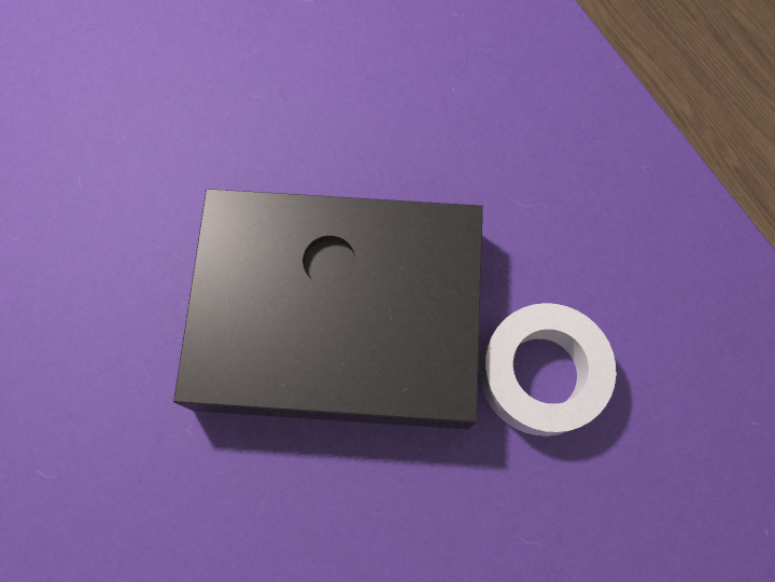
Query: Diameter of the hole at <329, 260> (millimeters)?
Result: 23
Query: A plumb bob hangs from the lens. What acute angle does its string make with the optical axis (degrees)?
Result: 17
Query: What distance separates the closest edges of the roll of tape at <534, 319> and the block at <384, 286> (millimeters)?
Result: 4
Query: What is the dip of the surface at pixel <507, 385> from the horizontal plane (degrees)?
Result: 0
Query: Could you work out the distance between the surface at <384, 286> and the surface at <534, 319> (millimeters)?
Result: 67
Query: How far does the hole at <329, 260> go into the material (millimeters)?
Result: 6
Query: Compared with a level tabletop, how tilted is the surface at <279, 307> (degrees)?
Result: 0
